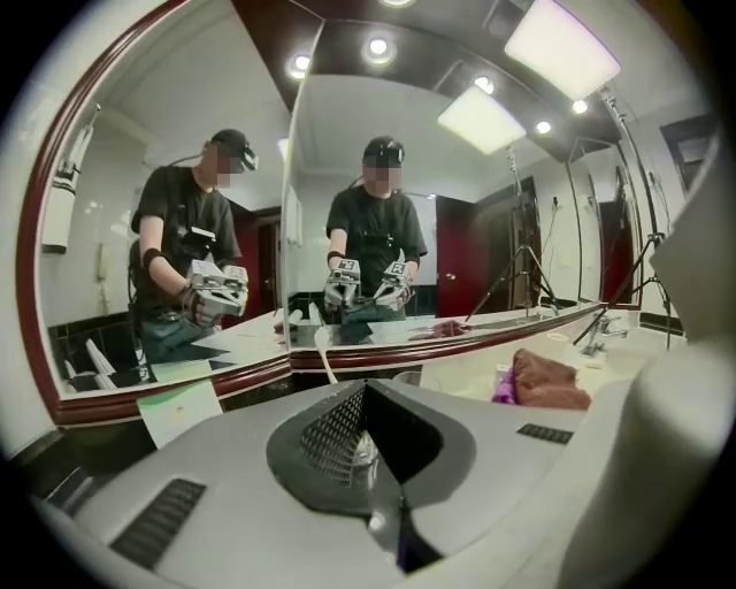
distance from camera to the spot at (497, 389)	20.2cm.
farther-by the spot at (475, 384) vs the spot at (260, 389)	10.2cm.
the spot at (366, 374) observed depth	28.5cm.
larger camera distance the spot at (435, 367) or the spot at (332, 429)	The spot at (435, 367).
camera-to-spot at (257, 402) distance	21.6cm.
